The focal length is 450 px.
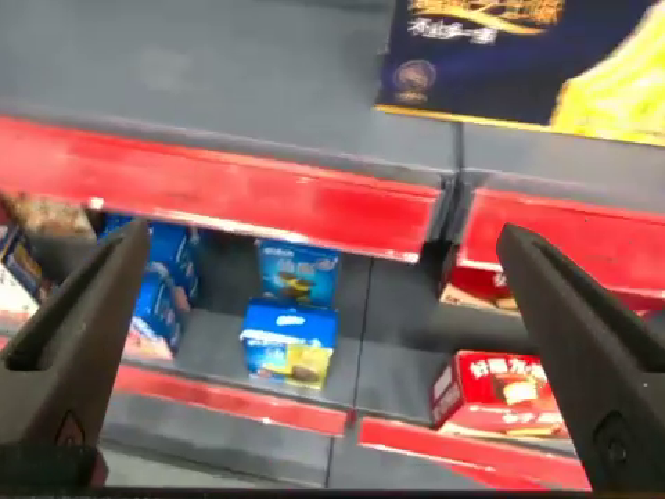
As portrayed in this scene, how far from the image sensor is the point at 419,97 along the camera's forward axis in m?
0.23

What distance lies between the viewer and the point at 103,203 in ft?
0.80

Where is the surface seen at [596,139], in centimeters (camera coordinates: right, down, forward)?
(12.8, -5.4, 23.1)

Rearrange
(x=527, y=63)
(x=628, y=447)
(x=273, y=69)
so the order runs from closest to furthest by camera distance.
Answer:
(x=628, y=447) < (x=527, y=63) < (x=273, y=69)

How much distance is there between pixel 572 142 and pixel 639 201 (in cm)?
4.1

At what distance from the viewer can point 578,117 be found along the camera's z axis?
0.22 metres

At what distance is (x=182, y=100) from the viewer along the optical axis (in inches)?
9.28

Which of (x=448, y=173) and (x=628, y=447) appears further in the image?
(x=448, y=173)

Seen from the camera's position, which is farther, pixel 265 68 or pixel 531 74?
pixel 265 68

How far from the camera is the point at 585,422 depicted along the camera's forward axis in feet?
0.30

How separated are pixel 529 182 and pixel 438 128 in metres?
0.05

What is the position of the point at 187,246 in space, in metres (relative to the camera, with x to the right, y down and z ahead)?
(-0.175, -0.004, 0.532)

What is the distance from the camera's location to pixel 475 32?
19.9 cm

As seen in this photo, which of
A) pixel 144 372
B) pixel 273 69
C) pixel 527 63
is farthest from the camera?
pixel 144 372

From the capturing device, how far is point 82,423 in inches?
3.08

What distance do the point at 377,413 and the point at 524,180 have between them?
399 millimetres

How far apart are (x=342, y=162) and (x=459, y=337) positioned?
437 mm

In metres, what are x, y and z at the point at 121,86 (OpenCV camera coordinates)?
(-0.116, -0.090, 0.239)

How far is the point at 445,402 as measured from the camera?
50.8 centimetres

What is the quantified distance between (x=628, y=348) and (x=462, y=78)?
0.529 feet

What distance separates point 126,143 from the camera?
0.23 metres

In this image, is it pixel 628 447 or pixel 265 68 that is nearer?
pixel 628 447

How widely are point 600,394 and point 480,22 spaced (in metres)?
0.16
